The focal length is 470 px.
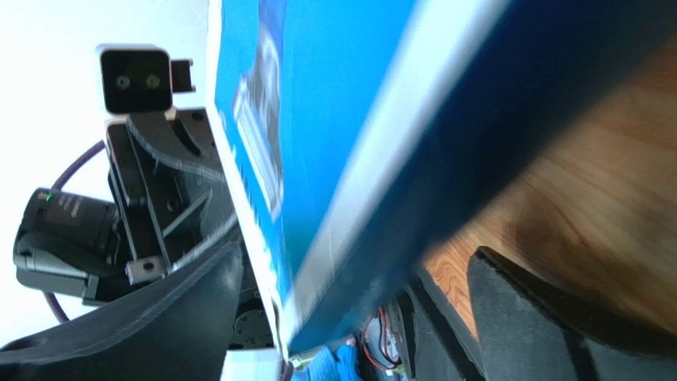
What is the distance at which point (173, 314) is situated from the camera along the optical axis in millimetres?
99

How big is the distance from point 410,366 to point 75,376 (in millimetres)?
303

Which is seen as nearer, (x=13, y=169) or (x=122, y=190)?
(x=122, y=190)

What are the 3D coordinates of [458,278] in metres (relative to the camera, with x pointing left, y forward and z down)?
(-0.055, 0.213, 0.041)

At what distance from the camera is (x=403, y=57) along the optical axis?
86mm

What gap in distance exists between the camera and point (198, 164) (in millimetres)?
239

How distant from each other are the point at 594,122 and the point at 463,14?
42 millimetres

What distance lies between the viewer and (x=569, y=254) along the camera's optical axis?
0.115m

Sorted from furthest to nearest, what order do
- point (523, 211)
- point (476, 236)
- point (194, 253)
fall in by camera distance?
point (194, 253), point (476, 236), point (523, 211)

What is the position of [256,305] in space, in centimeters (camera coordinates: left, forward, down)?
(6.3, 36.3, 8.9)

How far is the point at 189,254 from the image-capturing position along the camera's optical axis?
0.252m

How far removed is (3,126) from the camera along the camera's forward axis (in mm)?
625

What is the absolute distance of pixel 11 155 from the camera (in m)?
0.640

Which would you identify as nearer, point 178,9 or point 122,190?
point 122,190

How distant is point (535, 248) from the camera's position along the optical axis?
132 millimetres

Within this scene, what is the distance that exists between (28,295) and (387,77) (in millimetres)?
807

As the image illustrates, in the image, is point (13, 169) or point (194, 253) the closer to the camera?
point (194, 253)

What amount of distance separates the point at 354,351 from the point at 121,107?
1.876 feet

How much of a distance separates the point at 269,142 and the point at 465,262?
103 millimetres

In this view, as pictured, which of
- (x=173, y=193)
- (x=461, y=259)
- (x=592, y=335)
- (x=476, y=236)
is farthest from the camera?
(x=173, y=193)

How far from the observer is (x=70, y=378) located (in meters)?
0.064

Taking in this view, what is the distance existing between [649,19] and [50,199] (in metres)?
0.347

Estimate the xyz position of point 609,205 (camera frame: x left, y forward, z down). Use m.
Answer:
(-0.057, 0.096, 0.003)
